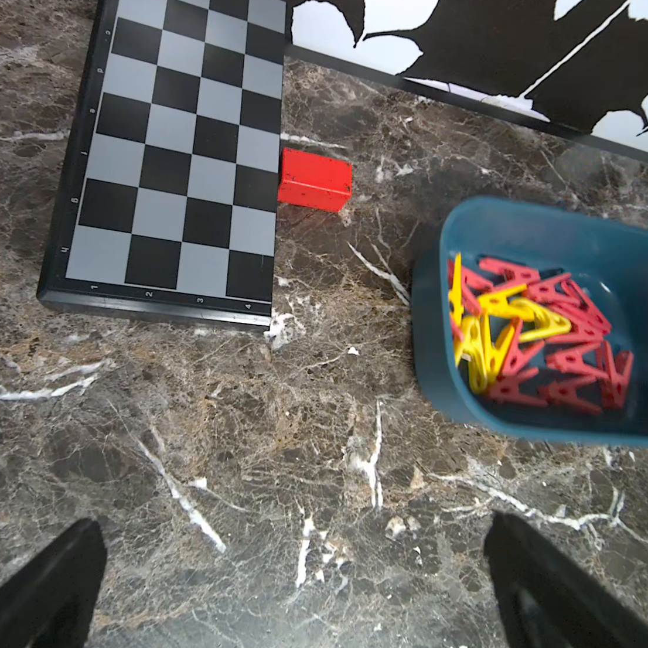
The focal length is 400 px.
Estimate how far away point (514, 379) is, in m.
0.32
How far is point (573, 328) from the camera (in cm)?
35.2
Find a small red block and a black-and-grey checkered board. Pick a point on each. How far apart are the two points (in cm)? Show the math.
Small red block: at (314, 177), depth ≈ 30.7 cm
Black-and-grey checkered board: at (177, 211), depth ≈ 26.7 cm
Gap in the image plane ≈ 10.0 cm
Depth gap = 30.7 − 26.7 = 4.0 cm
Straight-line distance = √(gap in the image plane² + depth gap²) = √(10.0² + 4.0²) = 10.8 cm
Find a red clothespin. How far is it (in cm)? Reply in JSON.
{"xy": [560, 394], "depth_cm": 33.0}
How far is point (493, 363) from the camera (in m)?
0.32
